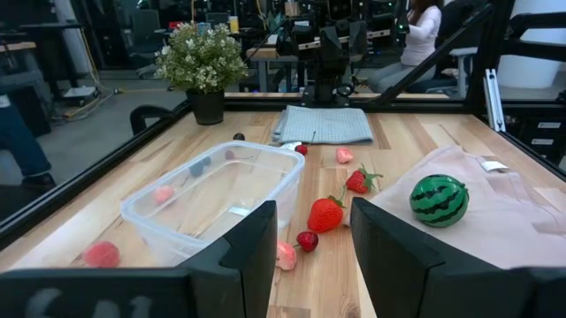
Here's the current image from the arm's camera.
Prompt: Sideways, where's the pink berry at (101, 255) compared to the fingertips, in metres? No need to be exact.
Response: left: 0.20 metres

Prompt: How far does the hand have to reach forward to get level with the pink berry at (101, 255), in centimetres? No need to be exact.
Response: 14 centimetres

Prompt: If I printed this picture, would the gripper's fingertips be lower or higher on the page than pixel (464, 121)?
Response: lower

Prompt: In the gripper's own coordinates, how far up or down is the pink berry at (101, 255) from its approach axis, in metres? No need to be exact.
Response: down: 0.13 metres

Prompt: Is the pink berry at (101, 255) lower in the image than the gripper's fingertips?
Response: yes

